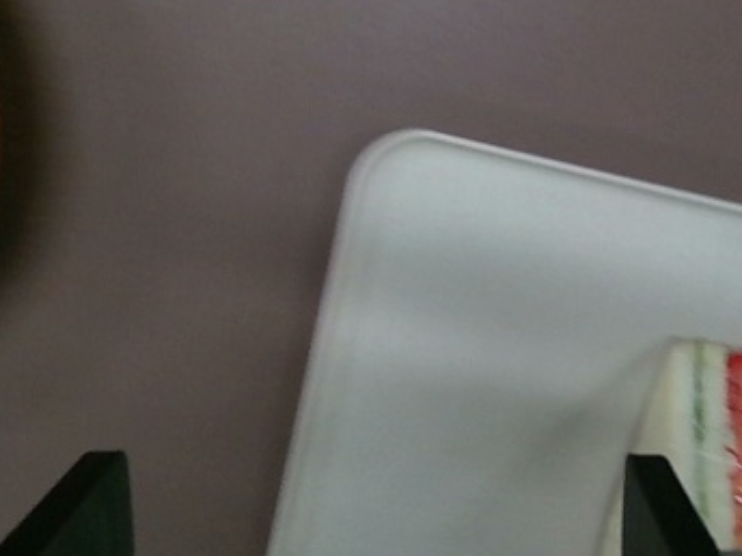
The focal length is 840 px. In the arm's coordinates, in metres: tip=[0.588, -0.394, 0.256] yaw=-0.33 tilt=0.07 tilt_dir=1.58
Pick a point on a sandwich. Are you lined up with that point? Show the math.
Sandwich: at (721, 442)
Where the gripper would land: (431, 254)
Error right in the image ≈ 0.135 m
Error up in the image ≈ -0.085 m
Image right, in the arm's axes = (cos(yaw), sin(yaw)) = (cos(-0.33), sin(-0.33)) = (0.946, -0.324)
Image up, in the arm's axes = (-sin(yaw), cos(yaw)) = (0.324, 0.946)
Move = error right · image right + error up · image up = 0.135 · (0.946, -0.324) + (-0.085) · (0.324, 0.946) = (0.100, -0.124) m
Target = tip + move = (0.588, -0.394) + (0.100, -0.124) = (0.688, -0.518) m
Length of the move = √(0.100² + (-0.124)²) = 0.159 m
Lined up (within 0.02 m)? 0.159 ≥ 0.02, so no
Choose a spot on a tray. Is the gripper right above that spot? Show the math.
Tray: at (484, 315)
Where the gripper would land: (431, 254)
Error right in the image ≈ 0.025 m
Error up in the image ≈ -0.030 m
Image right, in the arm's axes = (cos(yaw), sin(yaw)) = (cos(-0.33), sin(-0.33)) = (0.946, -0.324)
Image up, in the arm's axes = (-sin(yaw), cos(yaw)) = (0.324, 0.946)
Move = error right · image right + error up · image up = 0.025 · (0.946, -0.324) + (-0.030) · (0.324, 0.946) = (0.014, -0.036) m
Target = tip + move = (0.588, -0.394) + (0.014, -0.036) = (0.602, -0.430) m
Length of the move = √(0.014² + (-0.036)²) = 0.039 m
Lined up (within 0.02 m)? 0.039 ≥ 0.02, so no
